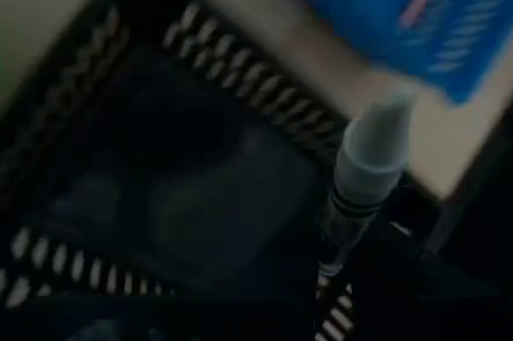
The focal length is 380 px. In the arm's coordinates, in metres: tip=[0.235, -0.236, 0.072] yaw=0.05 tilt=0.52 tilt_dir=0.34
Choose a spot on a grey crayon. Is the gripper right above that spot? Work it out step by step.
Grey crayon: pixel (366, 170)
Going straight down, the gripper lands at: (242, 168)
Offset right in the picture: about -0.019 m (measured parallel to the ground, though from here the point appears right of the landing spot)
Offset up in the picture: about 0.026 m
Picture right, in the arm's axes = (cos(yaw), sin(yaw)) = (cos(0.05), sin(0.05)) = (0.999, 0.050)
Picture up, in the arm's axes = (-sin(yaw), cos(yaw)) = (-0.050, 0.999)
Move = offset right * picture right + offset up * picture up = -0.019 * (0.999, 0.050) + 0.026 * (-0.050, 0.999) = (-0.020, 0.025) m
New position = tip + move = (0.235, -0.236) + (-0.020, 0.025) = (0.215, -0.211) m
Distance to move = sqrt((-0.020)^2 + 0.025^2) = 0.032 m
Lined up (within 0.02 m)? 0.032 >= 0.02, so no
